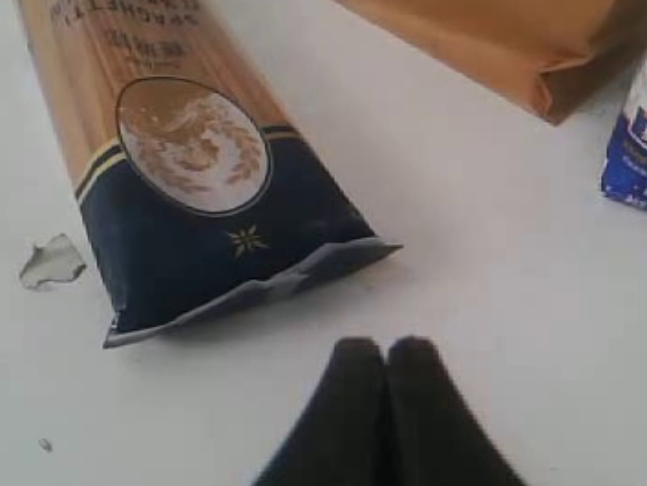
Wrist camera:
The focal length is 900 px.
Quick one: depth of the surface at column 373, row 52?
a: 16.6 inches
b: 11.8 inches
a

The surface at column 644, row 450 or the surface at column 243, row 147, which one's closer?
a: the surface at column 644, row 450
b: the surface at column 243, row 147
a

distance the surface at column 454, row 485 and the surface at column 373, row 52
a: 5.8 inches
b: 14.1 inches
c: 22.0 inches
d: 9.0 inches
b

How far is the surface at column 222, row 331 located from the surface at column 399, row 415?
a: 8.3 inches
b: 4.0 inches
a

